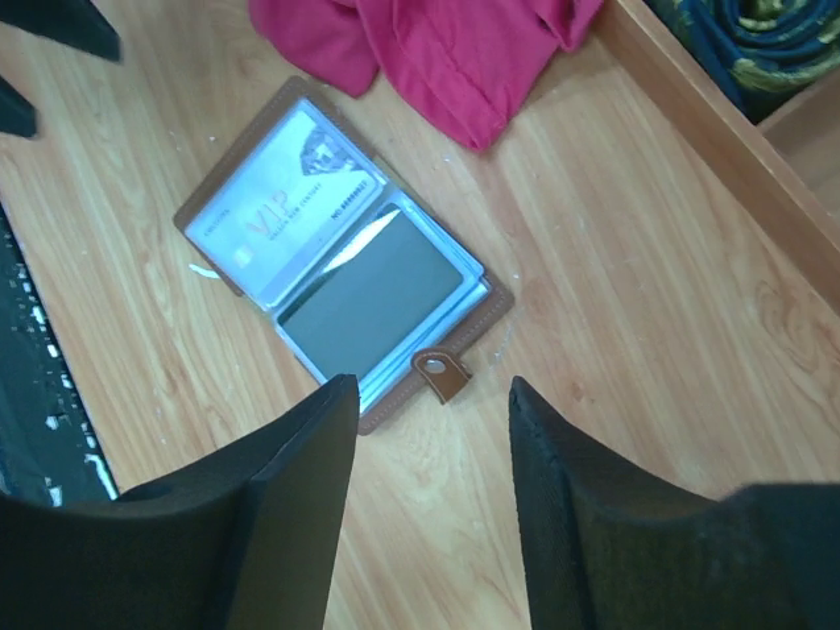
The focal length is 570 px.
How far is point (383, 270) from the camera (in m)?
0.279
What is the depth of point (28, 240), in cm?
33.2
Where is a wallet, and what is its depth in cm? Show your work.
Position in the image: (282, 236)
Endpoints: (230, 146), (461, 389)
Size in the image = √((461 − 230)² + (389 − 146)²) = 335 px
True size ≈ 17.1 cm
Depth = focal length × true size ÷ size in the image = 570 × 17.1 ÷ 335 = 29.1 cm
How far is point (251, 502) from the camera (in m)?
0.071
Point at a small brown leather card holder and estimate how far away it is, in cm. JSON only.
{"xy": [438, 372], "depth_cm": 26.8}
